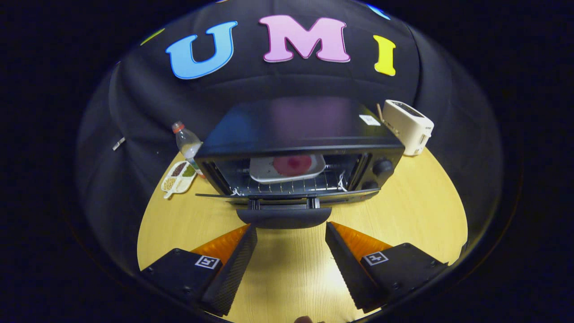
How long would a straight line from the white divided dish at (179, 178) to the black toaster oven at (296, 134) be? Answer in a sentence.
The actual distance between the white divided dish at (179, 178) and the black toaster oven at (296, 134) is close to 453 mm.
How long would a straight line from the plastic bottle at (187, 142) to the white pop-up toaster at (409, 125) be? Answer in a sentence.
The actual distance between the plastic bottle at (187, 142) and the white pop-up toaster at (409, 125) is close to 676 mm.
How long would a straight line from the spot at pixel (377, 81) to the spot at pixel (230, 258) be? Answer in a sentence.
The actual distance between the spot at pixel (377, 81) and the spot at pixel (230, 258) is close to 867 mm.
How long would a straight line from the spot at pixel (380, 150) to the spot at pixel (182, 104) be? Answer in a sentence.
The actual distance between the spot at pixel (380, 150) and the spot at pixel (182, 104) is close to 787 mm.
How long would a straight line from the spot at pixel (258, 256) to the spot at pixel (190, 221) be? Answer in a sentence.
The actual distance between the spot at pixel (258, 256) and the spot at pixel (190, 221) is close to 210 mm.
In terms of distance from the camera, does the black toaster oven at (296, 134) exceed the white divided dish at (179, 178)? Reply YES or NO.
NO
